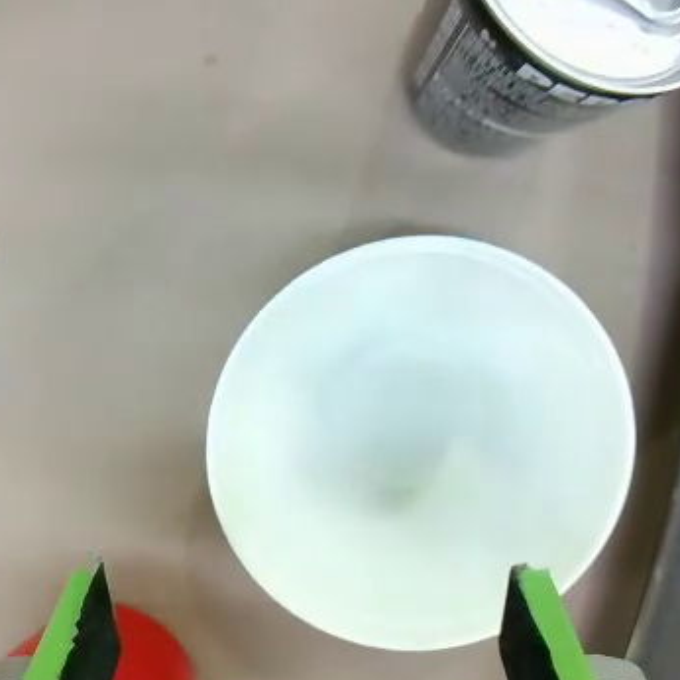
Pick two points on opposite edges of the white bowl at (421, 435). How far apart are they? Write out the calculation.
Physical span ≈ 11.4 cm
Edges: (236, 557), (599, 327)
Span in the image = √((599 − 236)² + (557 − 327)²) = 430 px
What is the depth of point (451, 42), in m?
0.131
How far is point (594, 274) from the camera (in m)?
0.215
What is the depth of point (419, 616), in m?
0.192
